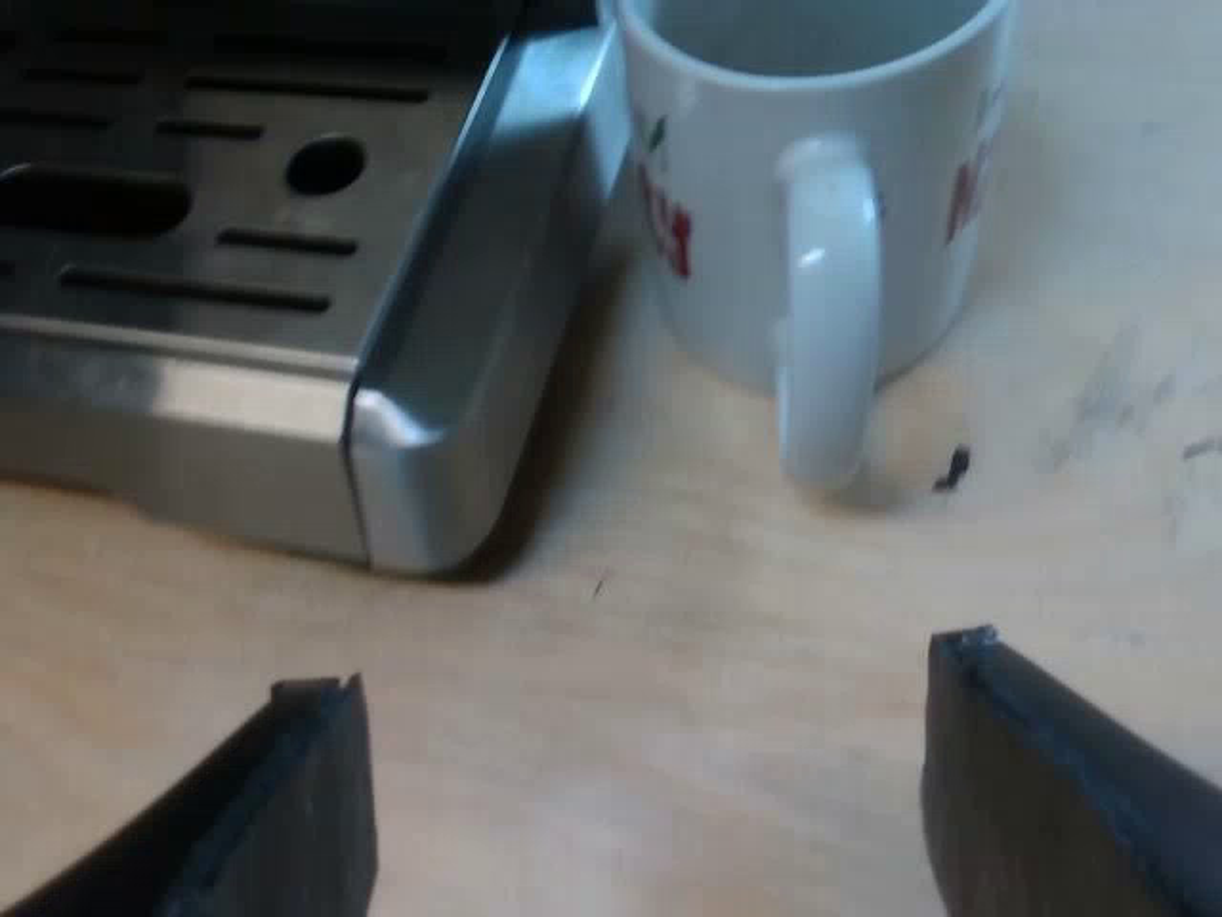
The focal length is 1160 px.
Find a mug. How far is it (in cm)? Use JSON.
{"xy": [823, 174], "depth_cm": 21.7}
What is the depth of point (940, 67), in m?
0.215
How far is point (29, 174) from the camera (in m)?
0.286
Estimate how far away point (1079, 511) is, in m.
0.267
